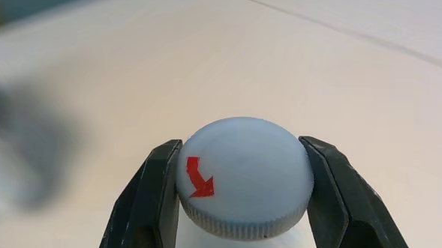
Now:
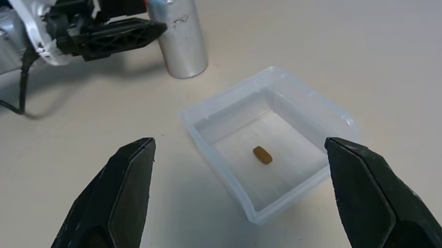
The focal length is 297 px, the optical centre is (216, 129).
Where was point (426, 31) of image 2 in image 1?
[390, 95]
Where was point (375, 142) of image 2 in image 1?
hidden
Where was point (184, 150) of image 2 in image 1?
hidden
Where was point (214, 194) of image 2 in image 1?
out of view
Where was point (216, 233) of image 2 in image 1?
out of view
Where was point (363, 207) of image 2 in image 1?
on the gripper
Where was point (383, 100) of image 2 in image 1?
hidden
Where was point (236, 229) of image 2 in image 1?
out of view
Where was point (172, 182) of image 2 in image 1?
out of view
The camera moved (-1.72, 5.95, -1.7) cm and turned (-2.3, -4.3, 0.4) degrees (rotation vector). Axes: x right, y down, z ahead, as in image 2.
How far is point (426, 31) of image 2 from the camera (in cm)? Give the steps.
Match in image 1: (390, 95)
Lens distortion: small
Corrected for the turn = (390, 95) rotated by (2.3, 4.3, -0.4) degrees = (422, 80)
Shift in y = 80 - 31 = 49 px
Pixels from centre = 80 - 129 = -49 px
Depth = (focal length · move down - pixels from centre · move ahead) / shift = (297 · 5.95 - (-49) · (-1.7)) / 49 = (1767.15 - 83.3) / 49 = 1683.85 / 49 = 34.4 cm
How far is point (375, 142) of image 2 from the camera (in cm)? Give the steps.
Match in image 1: hidden, so can't triangulate
Depth by eye ≈ 24.6 cm
